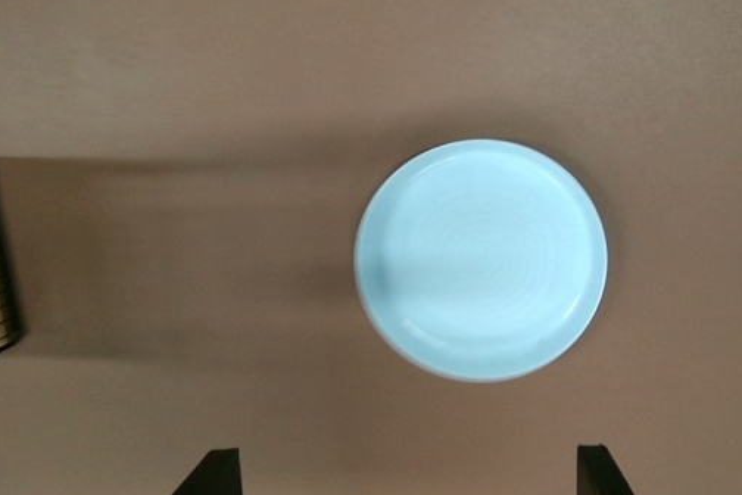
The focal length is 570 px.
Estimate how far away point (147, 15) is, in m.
0.416
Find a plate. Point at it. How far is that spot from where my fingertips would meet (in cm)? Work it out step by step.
Where the fingertips would meet: pixel (409, 457), depth ≈ 16.4 cm
Plate: pixel (480, 243), depth ≈ 43.5 cm
Ahead = object depth − fingertip depth = 43.5 − 16.4 = 27.1 cm
Right of the fingertips ≈ 3.7 cm
Down from the fingertips ≈ -6.4 cm
Distance = √(ahead² + right² + down²) = √(27.1² + 3.7² + (-6.4)²) = 28.1 cm
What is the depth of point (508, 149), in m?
0.413
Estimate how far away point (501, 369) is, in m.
0.450
